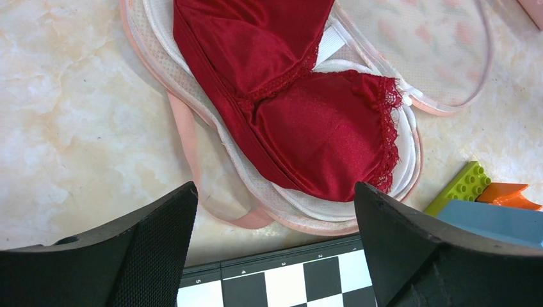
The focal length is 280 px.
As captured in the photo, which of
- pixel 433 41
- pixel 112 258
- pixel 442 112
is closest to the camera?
pixel 112 258

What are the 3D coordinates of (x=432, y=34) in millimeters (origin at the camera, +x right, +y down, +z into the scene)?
(184, -140, 322)

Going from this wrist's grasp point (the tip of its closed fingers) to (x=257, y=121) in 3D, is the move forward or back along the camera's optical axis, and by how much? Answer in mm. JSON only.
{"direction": "forward", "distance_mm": 84}

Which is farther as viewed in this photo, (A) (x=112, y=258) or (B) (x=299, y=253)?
(B) (x=299, y=253)

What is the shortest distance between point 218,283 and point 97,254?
18.3cm

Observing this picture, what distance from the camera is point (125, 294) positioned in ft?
0.253

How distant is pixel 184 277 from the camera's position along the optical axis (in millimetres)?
221

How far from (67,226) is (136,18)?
17.3cm

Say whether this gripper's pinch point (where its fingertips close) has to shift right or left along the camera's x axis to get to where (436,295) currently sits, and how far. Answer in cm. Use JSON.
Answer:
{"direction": "right", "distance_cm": 4.3}

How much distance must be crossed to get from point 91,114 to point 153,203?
0.536 ft

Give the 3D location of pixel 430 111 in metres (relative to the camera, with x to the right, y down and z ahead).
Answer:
(0.167, -0.045, 0.297)

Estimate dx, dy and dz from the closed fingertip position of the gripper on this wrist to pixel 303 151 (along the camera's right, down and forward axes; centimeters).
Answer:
(2.2, -2.1, 8.0)

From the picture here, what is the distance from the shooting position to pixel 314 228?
0.241 metres

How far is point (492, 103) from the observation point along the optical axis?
1.126ft

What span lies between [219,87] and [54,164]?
0.145 m

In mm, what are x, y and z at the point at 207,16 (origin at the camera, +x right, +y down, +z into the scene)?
(-55, -111, 223)

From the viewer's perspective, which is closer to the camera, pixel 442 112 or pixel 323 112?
pixel 323 112

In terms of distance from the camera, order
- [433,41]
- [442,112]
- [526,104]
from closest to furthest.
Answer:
[442,112] → [433,41] → [526,104]

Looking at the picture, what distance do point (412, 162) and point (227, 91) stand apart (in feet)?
0.622

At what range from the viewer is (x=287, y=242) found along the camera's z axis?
265mm

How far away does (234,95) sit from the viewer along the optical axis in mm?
230

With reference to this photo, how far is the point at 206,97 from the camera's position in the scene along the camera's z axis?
234 mm

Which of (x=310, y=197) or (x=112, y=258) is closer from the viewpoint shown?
(x=112, y=258)

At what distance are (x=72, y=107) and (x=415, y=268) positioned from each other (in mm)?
261

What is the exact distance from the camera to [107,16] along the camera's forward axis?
9.16 inches

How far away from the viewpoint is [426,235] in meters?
0.078

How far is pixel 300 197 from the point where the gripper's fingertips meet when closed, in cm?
10.3
